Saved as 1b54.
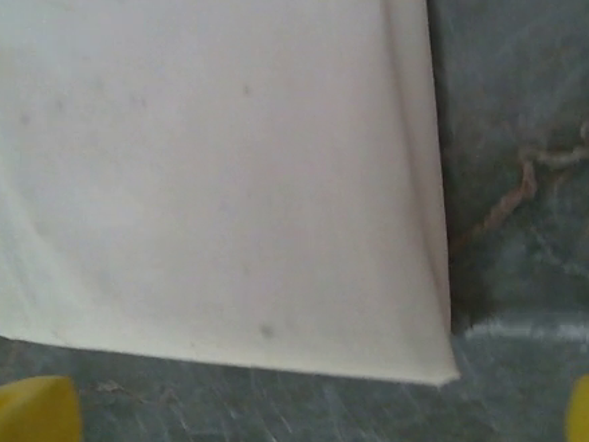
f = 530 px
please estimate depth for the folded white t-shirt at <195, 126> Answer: about 6.0 inches
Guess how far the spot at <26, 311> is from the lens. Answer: about 8.4 inches
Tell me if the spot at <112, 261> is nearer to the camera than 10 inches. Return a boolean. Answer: true
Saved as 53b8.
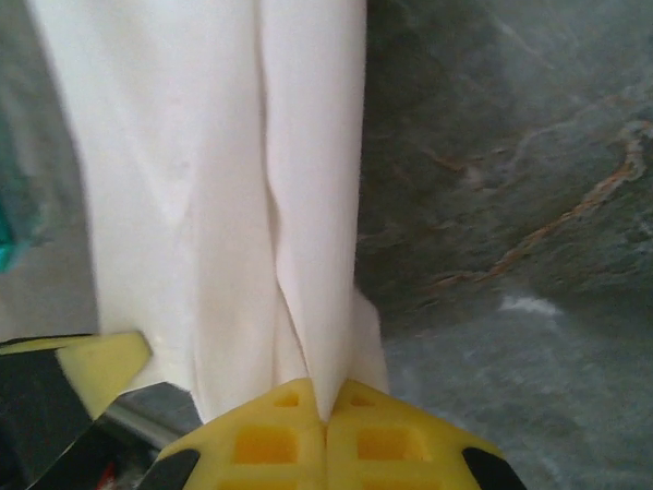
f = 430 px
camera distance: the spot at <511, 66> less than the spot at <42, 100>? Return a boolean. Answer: true
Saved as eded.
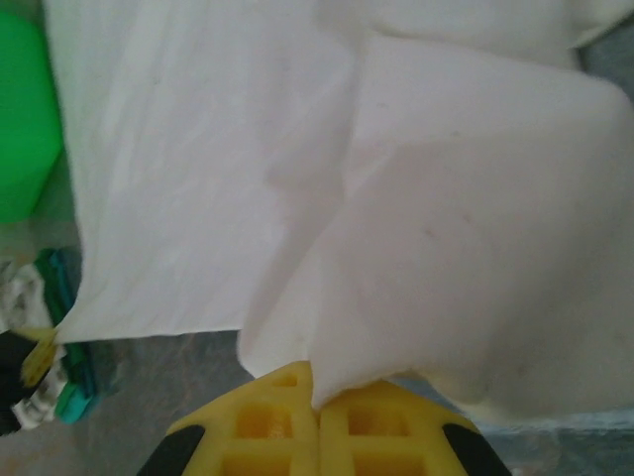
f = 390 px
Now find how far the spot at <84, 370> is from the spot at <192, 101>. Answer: about 17.6 inches
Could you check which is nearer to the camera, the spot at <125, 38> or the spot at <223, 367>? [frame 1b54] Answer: the spot at <125, 38>
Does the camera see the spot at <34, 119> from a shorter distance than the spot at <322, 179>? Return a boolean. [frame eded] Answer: false
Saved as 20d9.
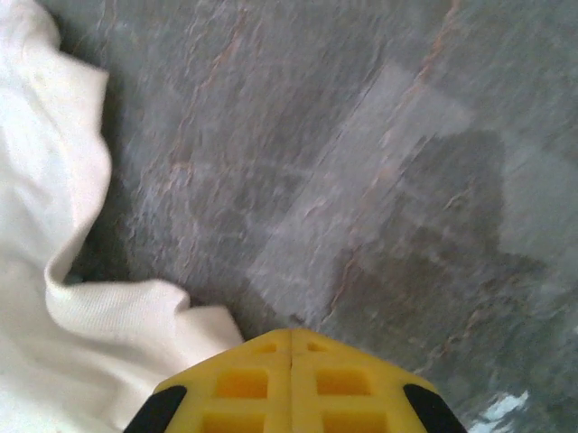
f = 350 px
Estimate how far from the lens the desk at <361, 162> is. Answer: about 4.1 inches
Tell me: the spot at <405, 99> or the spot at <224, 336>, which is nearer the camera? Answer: the spot at <405, 99>
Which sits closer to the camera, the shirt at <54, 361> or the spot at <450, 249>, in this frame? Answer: the spot at <450, 249>
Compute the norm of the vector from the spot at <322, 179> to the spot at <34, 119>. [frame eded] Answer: about 18.9 inches
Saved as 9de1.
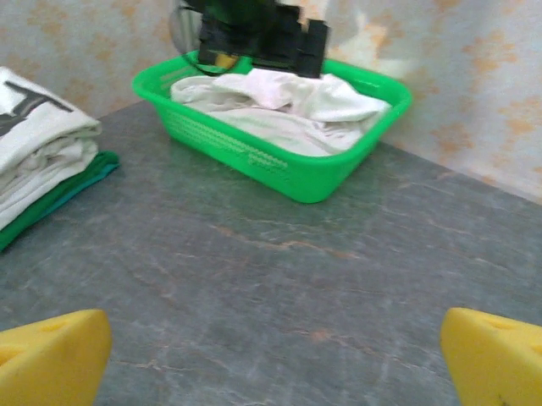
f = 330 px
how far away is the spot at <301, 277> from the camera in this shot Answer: about 14.0 inches
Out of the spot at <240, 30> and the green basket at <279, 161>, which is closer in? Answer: the spot at <240, 30>
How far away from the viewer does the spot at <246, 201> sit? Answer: about 17.4 inches
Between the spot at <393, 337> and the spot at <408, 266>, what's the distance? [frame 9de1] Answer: about 3.5 inches
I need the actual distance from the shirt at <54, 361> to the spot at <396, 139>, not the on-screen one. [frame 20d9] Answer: about 5.7 inches
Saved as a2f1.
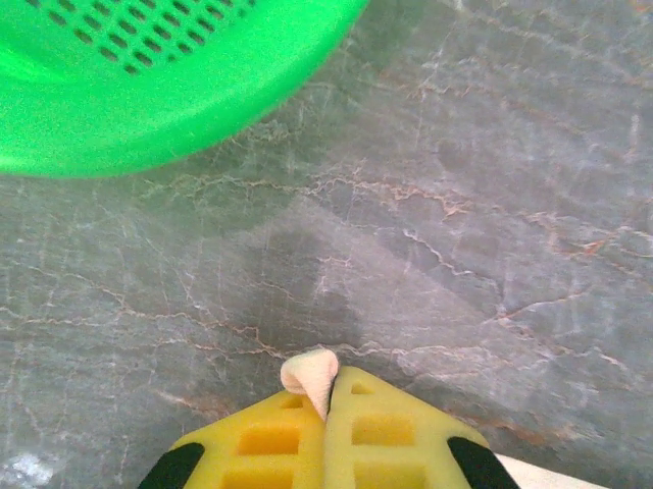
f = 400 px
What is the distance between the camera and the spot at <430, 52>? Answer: about 6.9 inches
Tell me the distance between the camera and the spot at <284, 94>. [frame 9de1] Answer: about 21.1 inches
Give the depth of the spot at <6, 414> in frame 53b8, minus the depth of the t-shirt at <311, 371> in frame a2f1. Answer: 3.7 inches
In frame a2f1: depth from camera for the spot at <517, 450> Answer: about 6.9 inches
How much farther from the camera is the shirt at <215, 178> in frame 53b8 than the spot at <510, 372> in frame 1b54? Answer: 1.5 inches
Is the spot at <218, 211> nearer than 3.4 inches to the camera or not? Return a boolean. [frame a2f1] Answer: false
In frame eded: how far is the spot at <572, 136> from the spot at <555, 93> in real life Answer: about 0.7 inches
